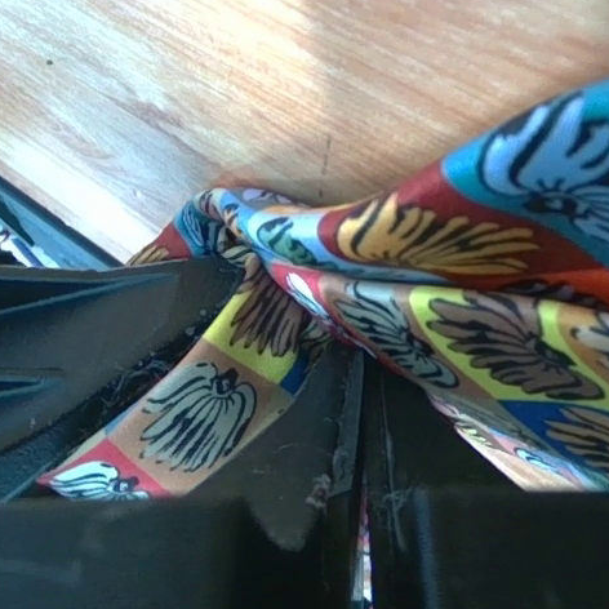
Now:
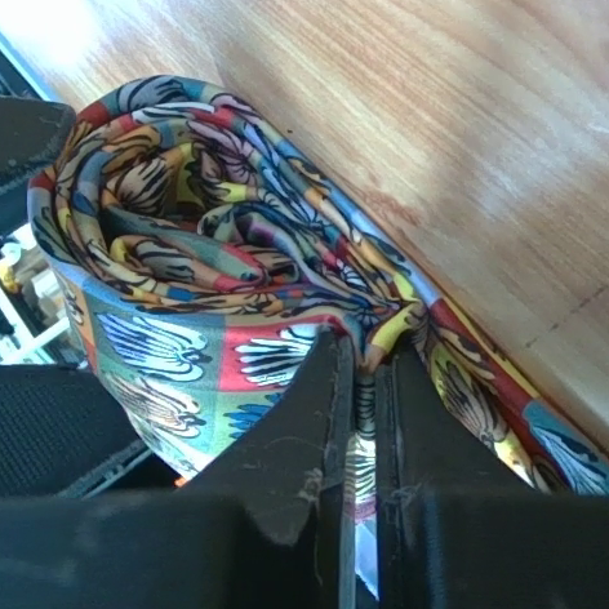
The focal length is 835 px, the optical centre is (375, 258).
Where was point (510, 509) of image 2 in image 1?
on the gripper
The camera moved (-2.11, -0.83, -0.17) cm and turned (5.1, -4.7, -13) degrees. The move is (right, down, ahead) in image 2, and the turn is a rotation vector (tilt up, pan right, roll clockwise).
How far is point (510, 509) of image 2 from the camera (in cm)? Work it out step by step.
Same point in image 1: it moves with the camera, so can't triangulate
Estimated depth ≈ 3.4 cm
